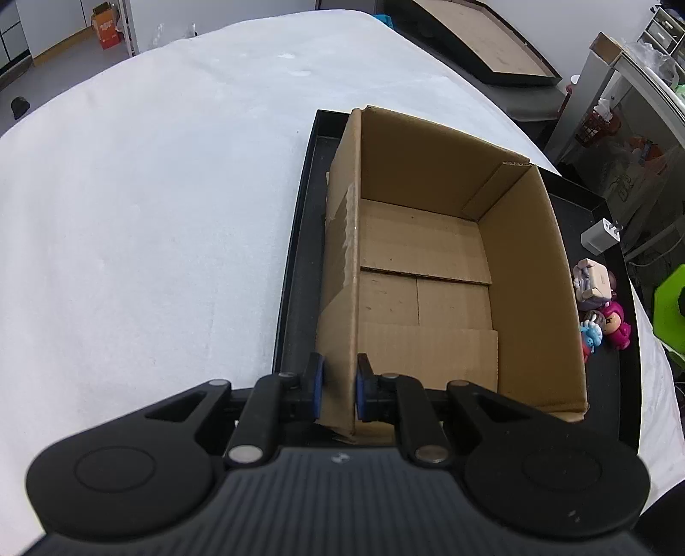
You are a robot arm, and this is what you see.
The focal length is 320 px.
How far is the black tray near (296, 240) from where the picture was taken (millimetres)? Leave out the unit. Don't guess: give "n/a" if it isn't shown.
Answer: 243
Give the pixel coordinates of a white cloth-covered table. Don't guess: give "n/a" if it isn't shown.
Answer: (149, 192)
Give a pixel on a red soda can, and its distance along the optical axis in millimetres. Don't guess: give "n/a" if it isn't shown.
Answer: n/a
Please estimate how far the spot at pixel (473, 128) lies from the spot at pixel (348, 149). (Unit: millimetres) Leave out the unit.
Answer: 289
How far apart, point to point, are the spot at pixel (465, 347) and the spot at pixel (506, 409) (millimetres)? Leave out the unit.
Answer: 150
